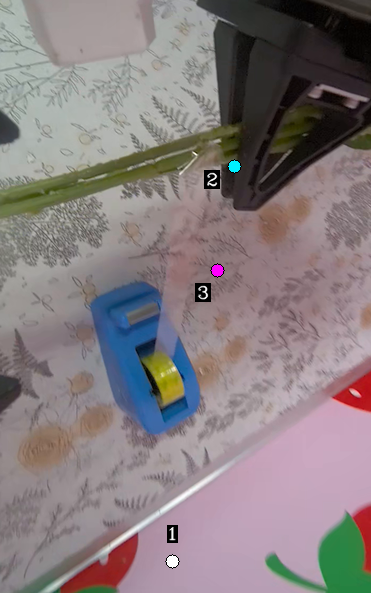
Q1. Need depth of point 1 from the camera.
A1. 0.371 metres.

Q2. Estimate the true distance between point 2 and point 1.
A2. 0.377 metres.

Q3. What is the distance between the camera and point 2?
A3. 0.165 metres.

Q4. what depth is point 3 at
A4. 0.360 metres.

